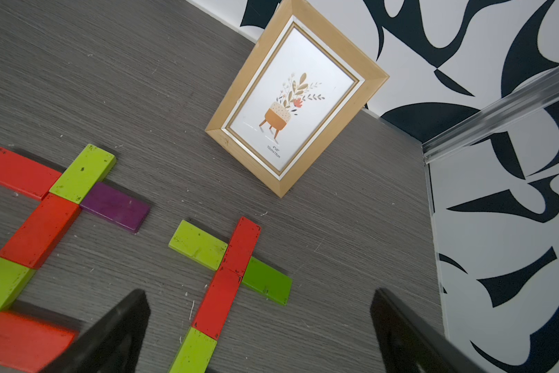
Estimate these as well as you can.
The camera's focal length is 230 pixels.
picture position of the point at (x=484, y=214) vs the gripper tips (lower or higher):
higher
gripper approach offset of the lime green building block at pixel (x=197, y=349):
6.2 cm
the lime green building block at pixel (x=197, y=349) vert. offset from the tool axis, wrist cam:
15.5 cm down
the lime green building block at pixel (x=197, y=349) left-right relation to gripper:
left
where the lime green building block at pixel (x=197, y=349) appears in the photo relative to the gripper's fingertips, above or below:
below
